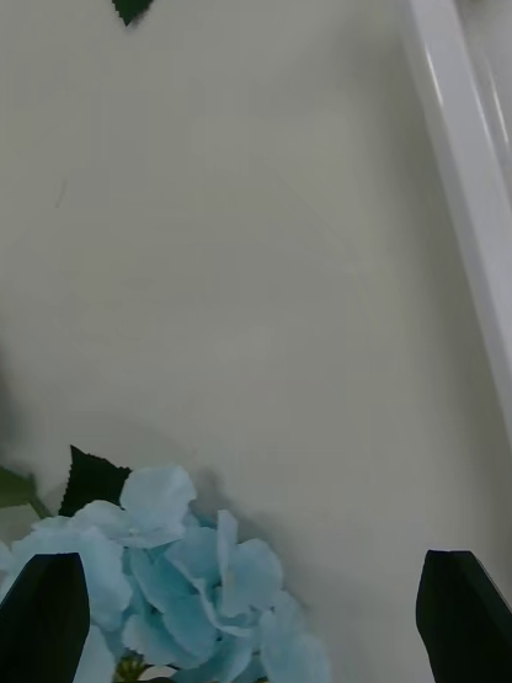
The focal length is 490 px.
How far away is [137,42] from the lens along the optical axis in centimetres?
23.2

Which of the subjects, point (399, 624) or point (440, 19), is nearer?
point (440, 19)

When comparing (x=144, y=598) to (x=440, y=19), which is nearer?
(x=440, y=19)

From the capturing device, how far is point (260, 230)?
0.222 meters

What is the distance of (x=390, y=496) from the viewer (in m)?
0.216

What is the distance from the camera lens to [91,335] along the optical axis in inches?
10.64

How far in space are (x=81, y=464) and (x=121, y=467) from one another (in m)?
0.030

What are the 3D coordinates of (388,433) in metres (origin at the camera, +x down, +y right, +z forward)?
(0.040, 0.057, 0.212)

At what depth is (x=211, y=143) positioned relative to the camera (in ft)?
0.739

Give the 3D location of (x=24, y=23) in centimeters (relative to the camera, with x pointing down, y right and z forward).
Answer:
(-17.7, -12.9, 25.8)

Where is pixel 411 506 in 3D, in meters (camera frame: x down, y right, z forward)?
(0.071, 0.067, 0.213)

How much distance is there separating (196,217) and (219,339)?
0.199 feet

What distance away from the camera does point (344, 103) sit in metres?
0.199

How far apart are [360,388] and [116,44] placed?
208 mm

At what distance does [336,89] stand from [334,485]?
0.570 ft

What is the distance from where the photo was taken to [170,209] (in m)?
0.239

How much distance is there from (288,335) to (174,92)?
130 mm

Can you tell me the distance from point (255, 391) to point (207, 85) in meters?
0.147

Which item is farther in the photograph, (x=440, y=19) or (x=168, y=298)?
(x=168, y=298)

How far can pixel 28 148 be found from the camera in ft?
0.884

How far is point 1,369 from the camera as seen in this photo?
11.97 inches
